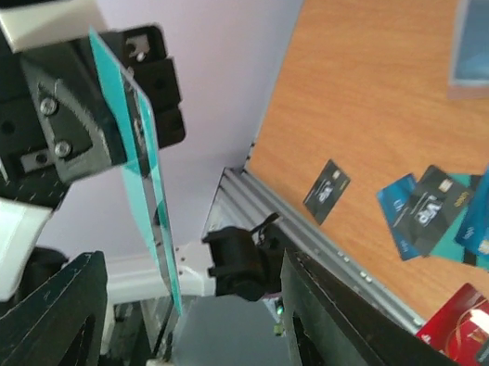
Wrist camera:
Tell me the gap between the fingertips and the teal VIP card at (129,104). Tell me briefly.
Answer:
Something like 4.7 centimetres.
